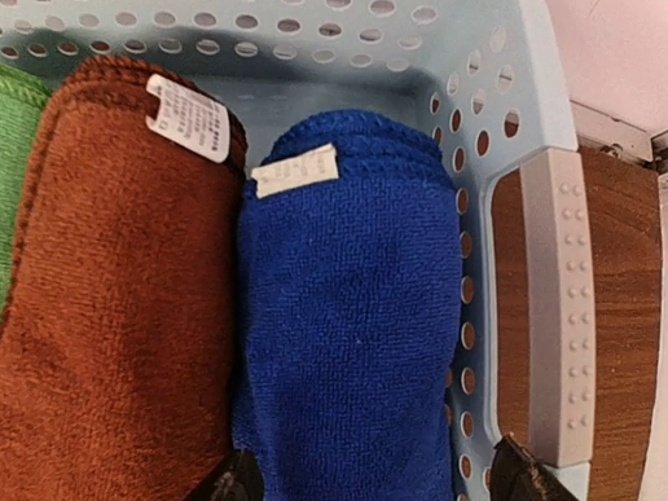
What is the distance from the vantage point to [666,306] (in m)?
0.235

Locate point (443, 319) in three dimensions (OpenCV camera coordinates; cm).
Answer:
(2.8, 1.8, 11.0)

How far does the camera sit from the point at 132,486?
0.090 m

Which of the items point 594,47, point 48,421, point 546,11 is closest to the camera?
point 48,421

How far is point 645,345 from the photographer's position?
0.612 feet

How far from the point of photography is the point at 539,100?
9.8cm

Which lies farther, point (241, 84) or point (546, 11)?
point (241, 84)

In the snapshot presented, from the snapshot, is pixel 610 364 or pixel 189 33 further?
pixel 610 364

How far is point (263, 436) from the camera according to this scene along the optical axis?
106 millimetres

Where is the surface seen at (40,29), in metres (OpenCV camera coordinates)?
(-0.114, -0.082, 0.127)

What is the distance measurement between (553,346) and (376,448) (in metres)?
0.050

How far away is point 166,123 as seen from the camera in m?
0.102

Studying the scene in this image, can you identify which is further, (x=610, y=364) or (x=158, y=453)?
(x=610, y=364)

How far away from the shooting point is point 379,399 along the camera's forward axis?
0.337 ft

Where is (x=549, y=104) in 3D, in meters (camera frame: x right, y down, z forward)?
(0.054, -0.037, 0.098)

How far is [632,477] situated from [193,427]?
0.220 meters

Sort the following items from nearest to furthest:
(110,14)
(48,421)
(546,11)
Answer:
(48,421) → (546,11) → (110,14)

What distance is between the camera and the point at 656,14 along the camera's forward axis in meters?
0.134

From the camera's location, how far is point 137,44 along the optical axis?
147 millimetres

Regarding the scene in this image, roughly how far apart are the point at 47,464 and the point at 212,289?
6.3 cm

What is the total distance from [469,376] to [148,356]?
0.092m

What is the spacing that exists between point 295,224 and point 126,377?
5.5cm
